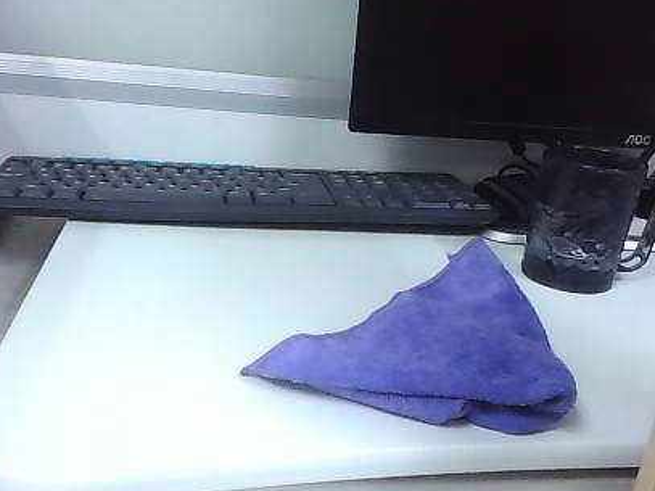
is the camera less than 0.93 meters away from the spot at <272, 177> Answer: Yes.
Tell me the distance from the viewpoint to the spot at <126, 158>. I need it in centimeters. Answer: 71.7 centimeters.
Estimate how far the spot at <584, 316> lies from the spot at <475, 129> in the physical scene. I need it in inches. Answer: 8.7 inches.
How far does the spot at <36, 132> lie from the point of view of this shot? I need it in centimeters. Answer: 70.0 centimeters.
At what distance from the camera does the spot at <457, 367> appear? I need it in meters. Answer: 0.366 meters.
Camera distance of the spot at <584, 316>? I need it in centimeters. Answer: 52.1 centimeters.
